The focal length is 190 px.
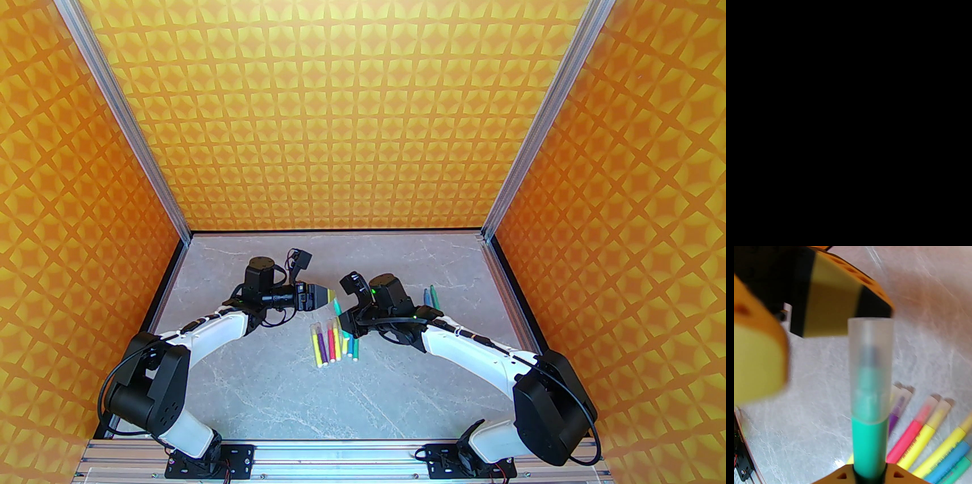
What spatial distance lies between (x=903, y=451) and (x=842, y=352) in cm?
19.0

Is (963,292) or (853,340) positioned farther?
(963,292)

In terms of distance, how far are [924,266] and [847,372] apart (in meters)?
0.259

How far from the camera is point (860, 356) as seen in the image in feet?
0.200

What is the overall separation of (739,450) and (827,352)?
0.311 metres

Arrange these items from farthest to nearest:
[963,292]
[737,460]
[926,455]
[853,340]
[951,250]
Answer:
[737,460] > [951,250] > [963,292] > [926,455] > [853,340]

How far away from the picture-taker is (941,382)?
0.739 feet

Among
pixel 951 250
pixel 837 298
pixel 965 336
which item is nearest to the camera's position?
pixel 837 298

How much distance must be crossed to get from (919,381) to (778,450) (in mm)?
269

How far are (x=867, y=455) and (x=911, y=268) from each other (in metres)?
0.373

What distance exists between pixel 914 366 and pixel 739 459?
42.2 centimetres

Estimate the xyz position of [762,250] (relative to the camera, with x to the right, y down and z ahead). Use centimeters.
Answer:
(-5.4, -6.7, 8.5)

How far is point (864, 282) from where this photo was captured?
9.4cm

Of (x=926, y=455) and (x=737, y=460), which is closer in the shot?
(x=926, y=455)

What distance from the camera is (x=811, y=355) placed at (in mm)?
360

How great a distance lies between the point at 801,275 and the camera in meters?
0.108

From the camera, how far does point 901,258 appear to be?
367mm

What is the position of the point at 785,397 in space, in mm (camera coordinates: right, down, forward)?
(-129, 60, 348)

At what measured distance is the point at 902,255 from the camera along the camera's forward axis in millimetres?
371

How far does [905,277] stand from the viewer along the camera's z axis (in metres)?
0.334

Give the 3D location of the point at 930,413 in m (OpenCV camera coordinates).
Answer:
(0.091, 0.057, 0.209)

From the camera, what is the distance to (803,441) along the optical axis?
0.287 metres

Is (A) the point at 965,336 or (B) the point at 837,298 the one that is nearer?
(B) the point at 837,298
